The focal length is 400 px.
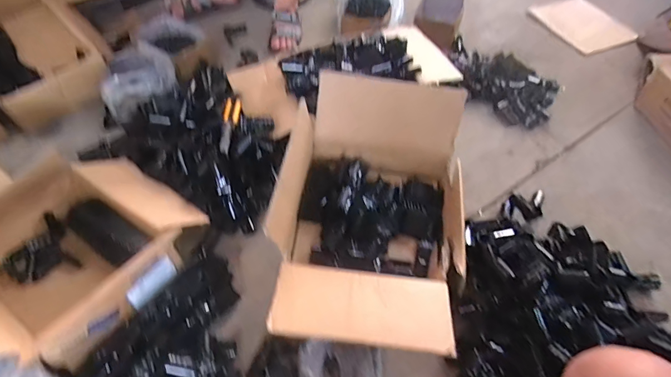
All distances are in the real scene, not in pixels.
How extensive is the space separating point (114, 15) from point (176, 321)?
1306 mm

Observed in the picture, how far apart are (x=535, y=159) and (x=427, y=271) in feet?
1.64

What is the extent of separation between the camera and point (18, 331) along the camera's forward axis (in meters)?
0.67

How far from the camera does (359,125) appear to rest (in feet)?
2.92

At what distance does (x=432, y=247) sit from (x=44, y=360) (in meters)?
0.73

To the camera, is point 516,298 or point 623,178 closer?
point 516,298

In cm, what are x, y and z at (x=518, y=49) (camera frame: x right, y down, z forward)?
(69.3, -52.6, 153.0)

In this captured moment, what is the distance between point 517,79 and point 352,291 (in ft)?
3.17

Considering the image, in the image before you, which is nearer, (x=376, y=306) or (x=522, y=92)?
(x=376, y=306)

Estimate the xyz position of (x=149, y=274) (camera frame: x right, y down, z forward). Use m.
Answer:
(-0.348, 0.162, 0.744)

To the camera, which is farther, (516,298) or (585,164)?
(585,164)

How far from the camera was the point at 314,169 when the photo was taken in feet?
2.99

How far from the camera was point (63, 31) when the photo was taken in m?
1.20

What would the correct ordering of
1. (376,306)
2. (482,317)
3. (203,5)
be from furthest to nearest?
(203,5)
(482,317)
(376,306)

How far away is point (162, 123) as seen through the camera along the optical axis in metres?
0.97

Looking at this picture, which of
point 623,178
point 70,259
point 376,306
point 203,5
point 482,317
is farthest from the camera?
point 203,5

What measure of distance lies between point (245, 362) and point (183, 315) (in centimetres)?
14.5

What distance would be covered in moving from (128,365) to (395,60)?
0.91 m

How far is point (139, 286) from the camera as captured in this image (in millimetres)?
733

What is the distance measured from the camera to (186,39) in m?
1.40

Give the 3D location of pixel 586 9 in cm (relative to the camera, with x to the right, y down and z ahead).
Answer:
(97.9, -69.7, 158.4)

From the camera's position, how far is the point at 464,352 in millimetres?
715

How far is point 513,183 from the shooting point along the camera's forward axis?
103.9cm
